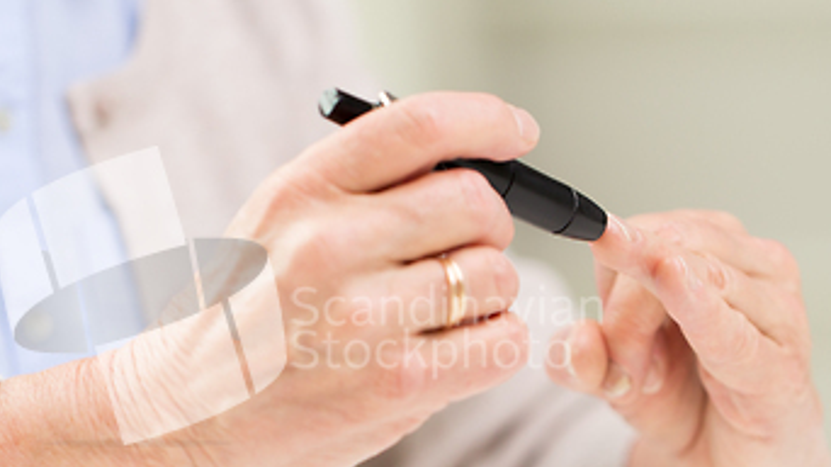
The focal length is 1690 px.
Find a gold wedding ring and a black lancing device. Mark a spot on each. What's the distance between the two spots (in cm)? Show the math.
Gold wedding ring: pixel (455, 290), depth ≈ 52.5 cm
Black lancing device: pixel (504, 181), depth ≈ 52.6 cm
Offset across the image ≈ 3.7 cm
Depth offset = 52.6 − 52.5 = 0.1 cm
Total distance = √(offset across the image² + depth offset²) = √(3.7² + 0.1²) = 3.7 cm
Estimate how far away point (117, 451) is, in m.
0.542
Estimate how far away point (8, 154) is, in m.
0.687
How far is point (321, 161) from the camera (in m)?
0.519
